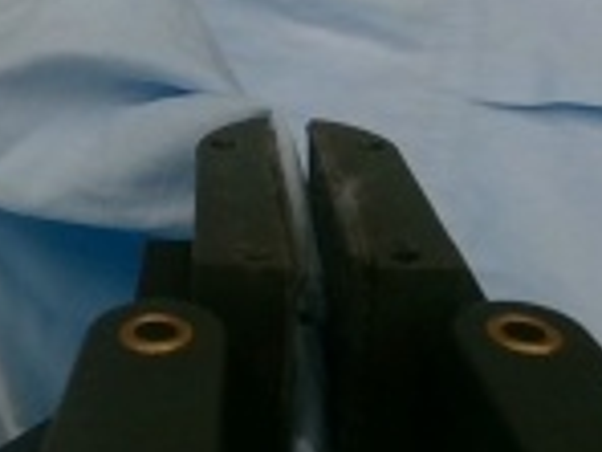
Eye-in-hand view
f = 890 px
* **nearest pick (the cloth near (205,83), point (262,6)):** cloth near (205,83)
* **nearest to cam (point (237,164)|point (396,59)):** point (237,164)
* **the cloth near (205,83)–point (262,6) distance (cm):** 5
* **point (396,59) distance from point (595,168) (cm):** 4
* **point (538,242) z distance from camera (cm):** 16
